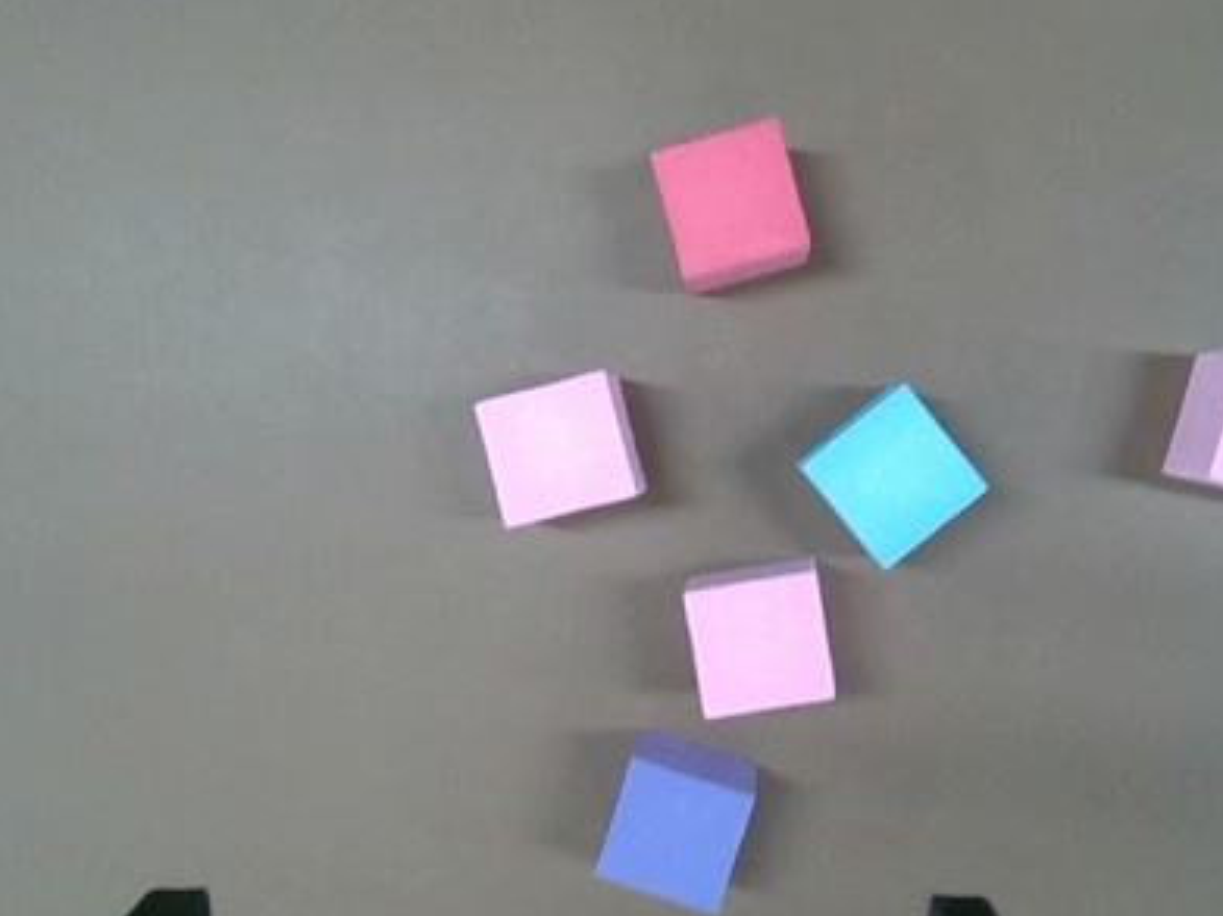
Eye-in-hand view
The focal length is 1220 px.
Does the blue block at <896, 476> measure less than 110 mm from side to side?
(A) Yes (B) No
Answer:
A
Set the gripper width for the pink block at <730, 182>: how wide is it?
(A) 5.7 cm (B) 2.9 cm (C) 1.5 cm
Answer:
A
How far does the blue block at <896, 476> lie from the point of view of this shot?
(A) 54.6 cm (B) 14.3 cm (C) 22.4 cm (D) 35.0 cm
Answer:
A
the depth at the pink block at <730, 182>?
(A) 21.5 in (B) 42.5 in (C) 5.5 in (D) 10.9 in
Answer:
A
